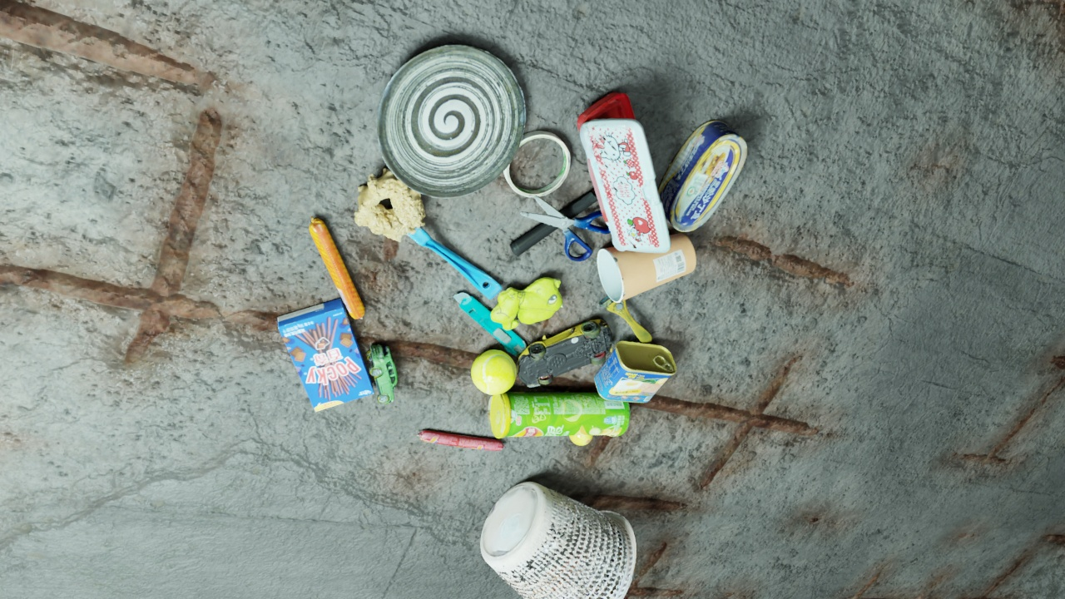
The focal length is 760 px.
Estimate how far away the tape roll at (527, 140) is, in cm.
95.8
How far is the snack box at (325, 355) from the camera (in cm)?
102.1
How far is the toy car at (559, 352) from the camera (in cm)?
113.2
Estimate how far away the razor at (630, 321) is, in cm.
115.1
